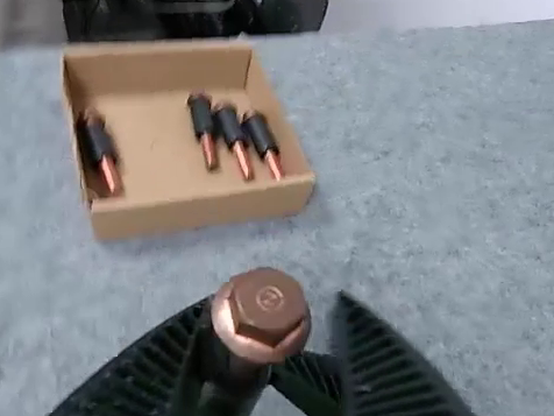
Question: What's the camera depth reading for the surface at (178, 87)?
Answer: Around 44.6cm.

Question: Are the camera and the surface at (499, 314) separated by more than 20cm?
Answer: Yes.

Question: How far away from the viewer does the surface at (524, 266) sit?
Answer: Around 40.6cm.

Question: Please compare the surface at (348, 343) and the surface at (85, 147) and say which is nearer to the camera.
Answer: The surface at (348, 343).

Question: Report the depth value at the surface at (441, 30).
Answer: Around 58.4cm.

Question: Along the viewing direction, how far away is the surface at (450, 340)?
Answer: Around 35.8cm.

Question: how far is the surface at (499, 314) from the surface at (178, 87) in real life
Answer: Around 30.4cm.

